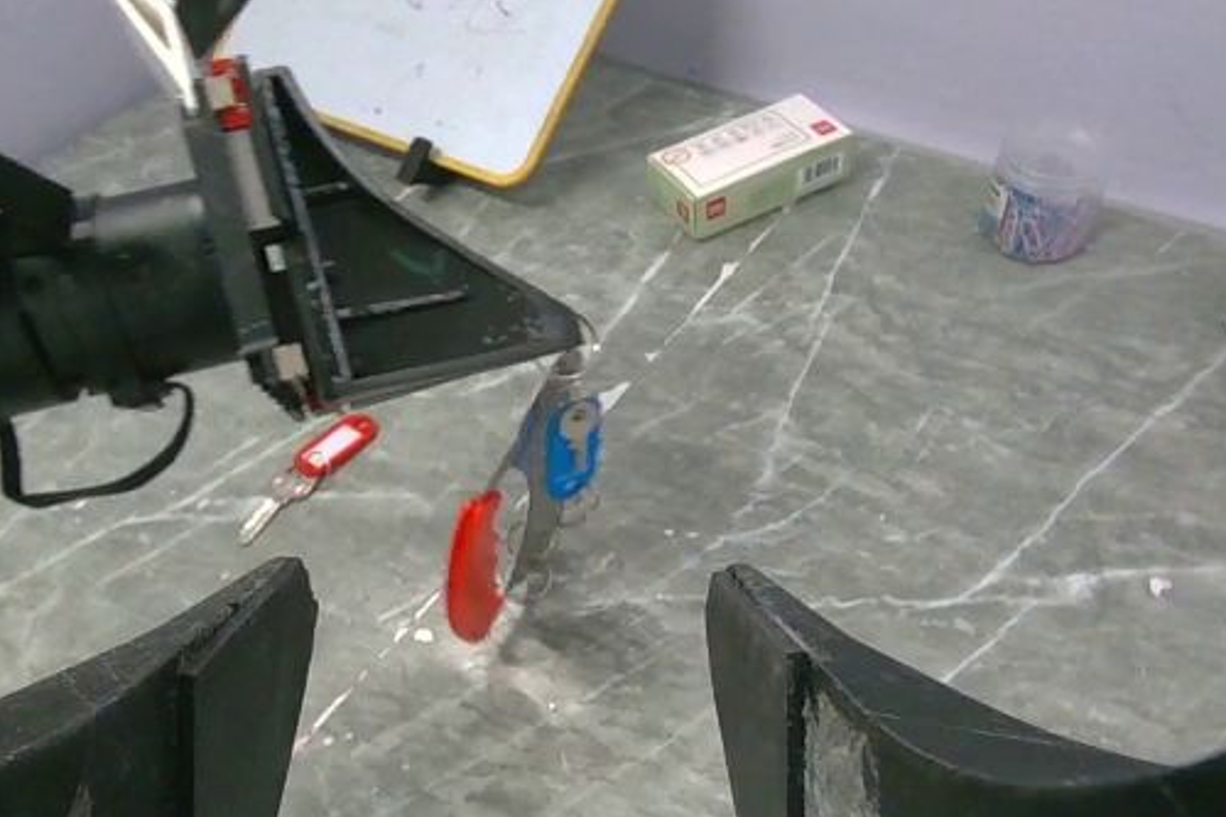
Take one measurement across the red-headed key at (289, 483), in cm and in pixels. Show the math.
Physical size ≈ 8.3 cm
Edge pixels: (245, 521), (369, 417)
Apparent size = √((369 − 245)² + (521 − 417)²) = 162 px
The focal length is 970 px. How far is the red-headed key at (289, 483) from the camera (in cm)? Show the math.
Distance from the camera = focal length × physical size ÷ apparent size = 970 × 8.3 ÷ 162 = 49.7 cm
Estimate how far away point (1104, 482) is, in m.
0.444
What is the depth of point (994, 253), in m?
0.551
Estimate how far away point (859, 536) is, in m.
0.438
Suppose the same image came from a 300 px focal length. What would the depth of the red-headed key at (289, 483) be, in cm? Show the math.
Distance from the camera = focal length × physical size ÷ apparent size = 300 × 8.3 ÷ 162 = 15.4 cm
